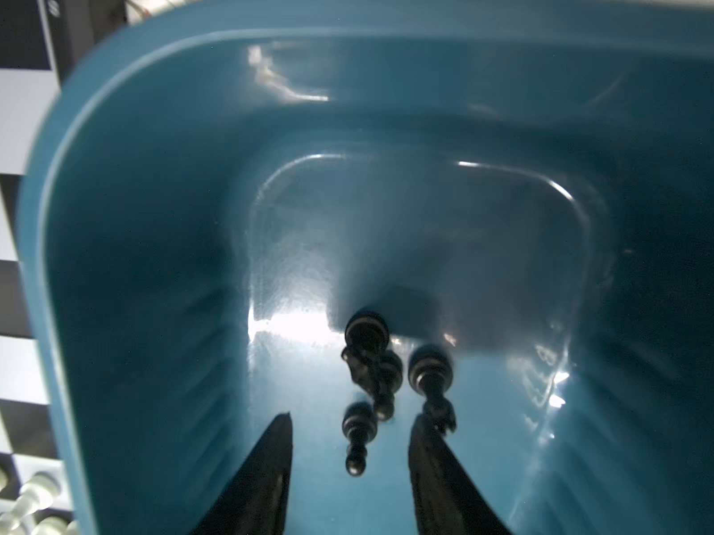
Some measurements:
depth of pixel (486, 422)
(Unit: centimetres) Reply in plain English. The distance from the camera to pixel (486, 422) is 13.1 cm.
Out of pixel (697, 464) and pixel (303, 491), which is closer in? Reply in plain English. Between pixel (697, 464) and pixel (303, 491), the one more in the foreground is pixel (697, 464).
In this picture, how far from the camera is pixel (670, 396) in centimetres? Reply in plain English. In this image, the depth of pixel (670, 396) is roughly 8.8 cm.
If I'm looking through this camera, how far away is pixel (292, 26) in centimetres? Reply in plain English. The distance between the camera and pixel (292, 26) comes out to 4.2 cm.
Estimate how far from the lens pixel (472, 349) is. (Unit: centimetres) Reply in plain English. Pixel (472, 349) lies at roughly 12.2 cm from the camera.
distance from camera to pixel (82, 110) in centimetres? Reply in plain English. Pixel (82, 110) appears at a camera distance of 4.8 cm.
